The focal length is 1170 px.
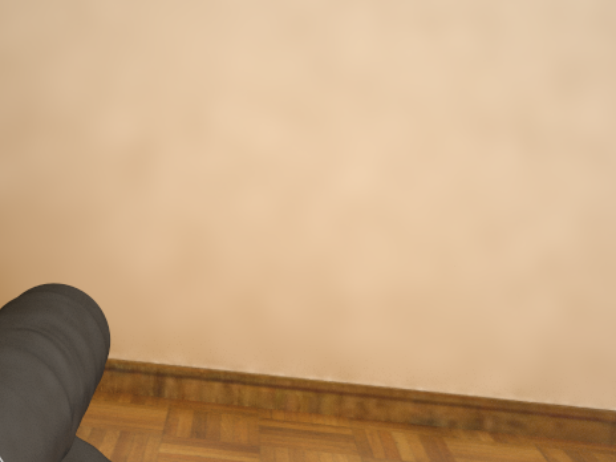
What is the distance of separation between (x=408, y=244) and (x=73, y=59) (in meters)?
1.13

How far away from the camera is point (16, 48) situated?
3414mm

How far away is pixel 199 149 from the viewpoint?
3481 millimetres

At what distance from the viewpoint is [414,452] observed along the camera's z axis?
3333mm

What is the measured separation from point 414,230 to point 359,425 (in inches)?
22.9

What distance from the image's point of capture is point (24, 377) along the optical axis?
3.12 feet

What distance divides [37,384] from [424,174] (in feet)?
8.66

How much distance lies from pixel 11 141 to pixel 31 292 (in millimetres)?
2279

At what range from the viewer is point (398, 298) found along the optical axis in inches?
140

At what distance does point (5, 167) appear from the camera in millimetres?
3457

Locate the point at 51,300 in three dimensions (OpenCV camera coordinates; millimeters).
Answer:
(-268, 74, 1228)

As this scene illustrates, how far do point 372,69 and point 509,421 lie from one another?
1.10 metres

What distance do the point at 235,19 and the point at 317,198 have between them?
584 mm

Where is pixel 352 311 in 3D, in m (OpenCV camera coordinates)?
(0.13, 0.23, 3.57)

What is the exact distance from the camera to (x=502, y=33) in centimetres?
349

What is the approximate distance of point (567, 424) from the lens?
3633mm

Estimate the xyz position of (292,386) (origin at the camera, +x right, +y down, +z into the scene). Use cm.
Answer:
(-5, 45, 358)

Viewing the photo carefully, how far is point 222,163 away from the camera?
3.49 metres
